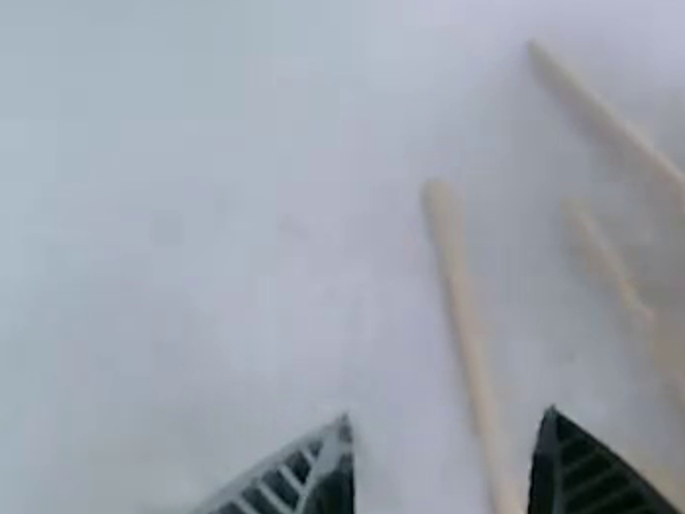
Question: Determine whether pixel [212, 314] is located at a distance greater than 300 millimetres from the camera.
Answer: No

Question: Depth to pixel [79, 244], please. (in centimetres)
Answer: Approx. 21.4 centimetres

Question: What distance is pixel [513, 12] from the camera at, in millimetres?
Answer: Approx. 215 millimetres

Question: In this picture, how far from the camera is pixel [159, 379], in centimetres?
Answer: Approx. 19.7 centimetres

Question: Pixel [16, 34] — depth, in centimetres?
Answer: Approx. 24.5 centimetres

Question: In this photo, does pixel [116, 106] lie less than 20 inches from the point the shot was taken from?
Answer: Yes

